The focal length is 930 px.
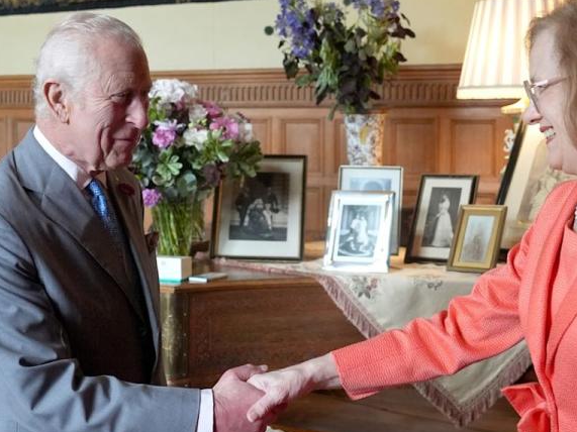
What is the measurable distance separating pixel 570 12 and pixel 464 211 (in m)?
1.98

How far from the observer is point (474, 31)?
3.87 metres

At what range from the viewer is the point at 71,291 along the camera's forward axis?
1.74m

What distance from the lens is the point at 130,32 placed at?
6.16ft

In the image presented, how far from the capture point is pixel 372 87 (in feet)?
15.9

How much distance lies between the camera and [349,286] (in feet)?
11.1

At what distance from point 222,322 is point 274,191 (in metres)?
0.66

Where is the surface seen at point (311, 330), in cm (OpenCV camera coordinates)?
(9, 42, 343)

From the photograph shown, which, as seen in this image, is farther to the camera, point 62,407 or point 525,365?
point 525,365

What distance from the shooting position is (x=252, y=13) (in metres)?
5.23

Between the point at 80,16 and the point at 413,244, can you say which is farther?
the point at 413,244

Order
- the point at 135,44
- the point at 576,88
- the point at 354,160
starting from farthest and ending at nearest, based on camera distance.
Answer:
1. the point at 354,160
2. the point at 135,44
3. the point at 576,88

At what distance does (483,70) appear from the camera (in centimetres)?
381

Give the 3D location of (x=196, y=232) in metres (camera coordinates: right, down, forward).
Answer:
(-0.36, 0.07, 3.68)

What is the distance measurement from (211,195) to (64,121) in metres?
2.04

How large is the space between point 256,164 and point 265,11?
6.12 ft

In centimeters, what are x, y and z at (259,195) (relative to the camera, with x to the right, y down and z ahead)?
(-12, -8, 372)

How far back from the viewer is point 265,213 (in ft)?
12.3

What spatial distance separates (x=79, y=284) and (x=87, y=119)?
0.34 m

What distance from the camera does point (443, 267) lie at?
3.58 m

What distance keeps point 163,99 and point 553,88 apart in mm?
1945

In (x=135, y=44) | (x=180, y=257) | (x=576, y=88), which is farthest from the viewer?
(x=180, y=257)
